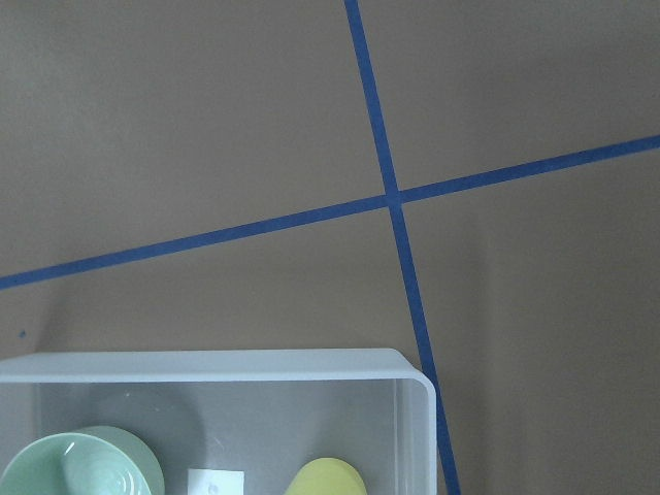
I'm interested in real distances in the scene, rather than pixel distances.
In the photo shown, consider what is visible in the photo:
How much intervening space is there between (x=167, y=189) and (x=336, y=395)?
0.209m

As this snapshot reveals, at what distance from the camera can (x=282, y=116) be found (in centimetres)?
37.2

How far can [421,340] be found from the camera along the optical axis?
0.367 m

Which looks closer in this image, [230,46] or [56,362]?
[56,362]

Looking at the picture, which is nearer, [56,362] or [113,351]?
[56,362]

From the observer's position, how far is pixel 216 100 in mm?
375

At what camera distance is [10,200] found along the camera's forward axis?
387mm

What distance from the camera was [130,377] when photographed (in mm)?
299

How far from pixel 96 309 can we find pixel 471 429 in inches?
12.13

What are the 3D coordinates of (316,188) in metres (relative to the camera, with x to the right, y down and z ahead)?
(-0.011, -0.048, 0.371)

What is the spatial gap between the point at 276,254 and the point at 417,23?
0.206 meters

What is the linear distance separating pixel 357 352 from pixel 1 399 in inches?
11.01

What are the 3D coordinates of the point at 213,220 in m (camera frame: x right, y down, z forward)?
(-0.091, -0.024, 0.376)

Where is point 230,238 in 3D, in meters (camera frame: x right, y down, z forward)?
(-0.078, -0.009, 0.376)

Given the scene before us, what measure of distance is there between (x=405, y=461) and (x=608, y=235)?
0.749ft

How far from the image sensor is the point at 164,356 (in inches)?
14.18

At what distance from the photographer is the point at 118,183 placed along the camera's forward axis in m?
0.381

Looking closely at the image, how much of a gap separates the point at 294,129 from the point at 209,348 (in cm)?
18.3

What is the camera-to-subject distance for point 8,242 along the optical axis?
388mm

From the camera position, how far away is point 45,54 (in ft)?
1.262

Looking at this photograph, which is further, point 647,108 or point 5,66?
point 5,66
